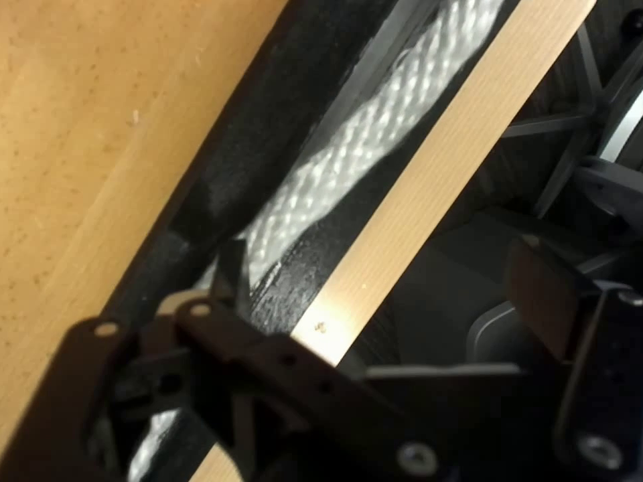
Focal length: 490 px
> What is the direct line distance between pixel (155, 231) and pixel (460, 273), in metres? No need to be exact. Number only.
0.92
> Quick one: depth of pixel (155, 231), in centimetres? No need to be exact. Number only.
21
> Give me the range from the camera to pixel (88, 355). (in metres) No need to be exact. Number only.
0.09
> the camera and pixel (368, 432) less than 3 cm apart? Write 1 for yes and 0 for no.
0
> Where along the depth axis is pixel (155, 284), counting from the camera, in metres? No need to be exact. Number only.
0.21
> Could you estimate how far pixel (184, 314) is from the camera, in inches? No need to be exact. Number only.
4
